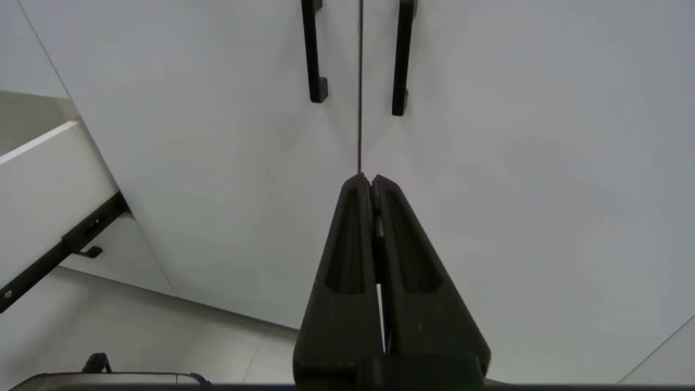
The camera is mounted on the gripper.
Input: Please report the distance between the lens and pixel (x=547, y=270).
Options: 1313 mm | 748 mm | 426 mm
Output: 426 mm
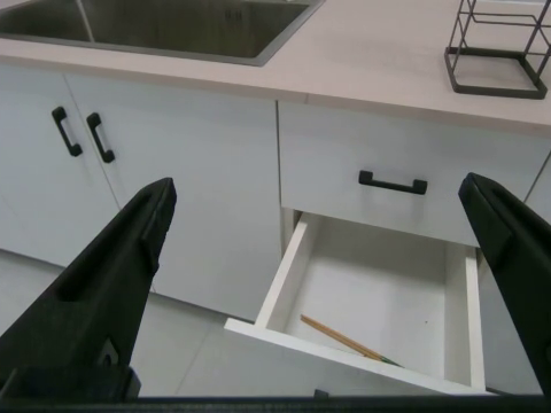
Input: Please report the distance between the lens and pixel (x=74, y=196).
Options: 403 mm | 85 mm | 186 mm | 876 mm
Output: 876 mm
